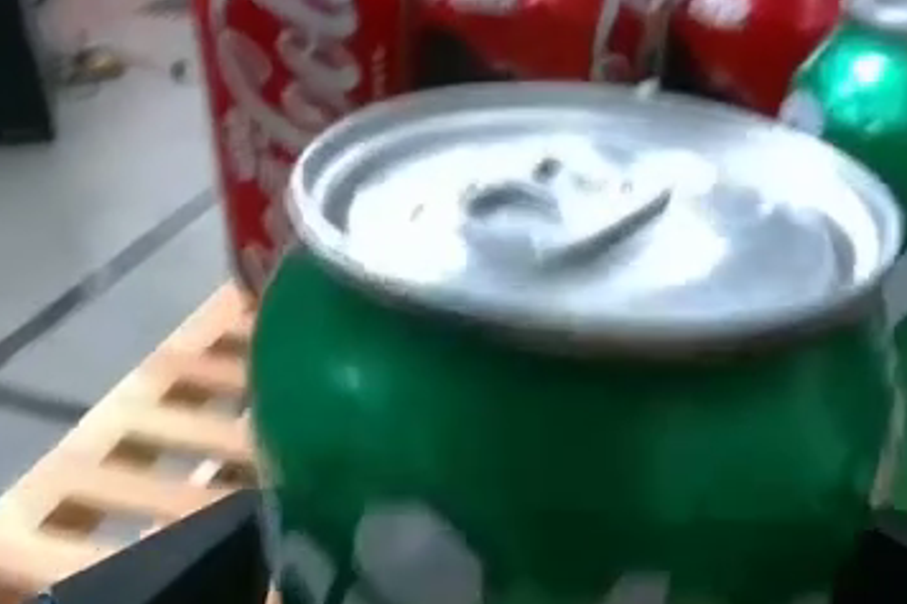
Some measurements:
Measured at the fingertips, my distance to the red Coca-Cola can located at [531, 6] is 14.9 cm.
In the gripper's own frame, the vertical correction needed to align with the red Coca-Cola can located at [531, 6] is 7.4 cm up.
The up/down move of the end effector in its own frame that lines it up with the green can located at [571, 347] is 3.5 cm up.
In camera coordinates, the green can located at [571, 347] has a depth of 6.7 cm.
